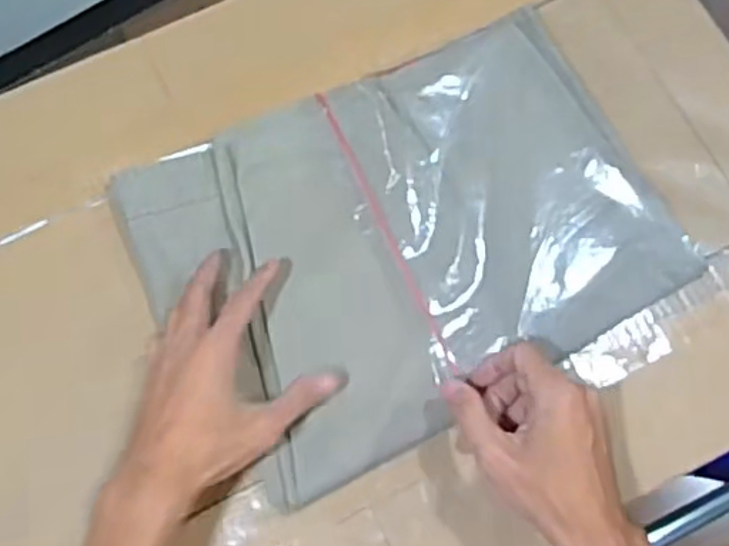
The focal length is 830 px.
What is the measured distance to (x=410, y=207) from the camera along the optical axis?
624 mm

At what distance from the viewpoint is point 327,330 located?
60.4cm

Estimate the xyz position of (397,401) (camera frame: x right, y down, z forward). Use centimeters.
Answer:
(2.3, 9.0, 58.1)

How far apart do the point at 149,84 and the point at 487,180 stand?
11.60 inches

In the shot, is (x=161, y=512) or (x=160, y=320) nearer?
(x=161, y=512)

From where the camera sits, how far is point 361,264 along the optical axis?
2.023 feet

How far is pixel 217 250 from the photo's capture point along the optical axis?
0.618m

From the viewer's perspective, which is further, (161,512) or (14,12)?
(14,12)

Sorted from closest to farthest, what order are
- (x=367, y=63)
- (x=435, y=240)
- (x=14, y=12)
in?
(x=435, y=240) → (x=367, y=63) → (x=14, y=12)

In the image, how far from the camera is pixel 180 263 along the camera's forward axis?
0.625 metres

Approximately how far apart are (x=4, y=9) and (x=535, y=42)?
149.6 cm

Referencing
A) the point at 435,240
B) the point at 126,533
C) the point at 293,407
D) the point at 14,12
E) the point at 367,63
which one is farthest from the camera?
the point at 14,12

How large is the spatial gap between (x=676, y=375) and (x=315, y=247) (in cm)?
28.3

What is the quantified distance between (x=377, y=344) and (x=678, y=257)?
0.231 metres

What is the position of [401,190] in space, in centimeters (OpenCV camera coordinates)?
(2.8, -6.3, 62.7)

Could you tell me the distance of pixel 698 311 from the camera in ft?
2.030

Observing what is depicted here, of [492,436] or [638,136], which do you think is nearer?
[492,436]

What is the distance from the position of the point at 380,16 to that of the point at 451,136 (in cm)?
13.2

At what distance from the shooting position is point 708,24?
26.93 inches

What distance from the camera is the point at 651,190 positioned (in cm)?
62.8

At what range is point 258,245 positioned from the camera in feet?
2.063

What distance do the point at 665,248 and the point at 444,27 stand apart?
0.828 ft

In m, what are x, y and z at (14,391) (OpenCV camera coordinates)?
(-0.266, 0.090, 0.636)
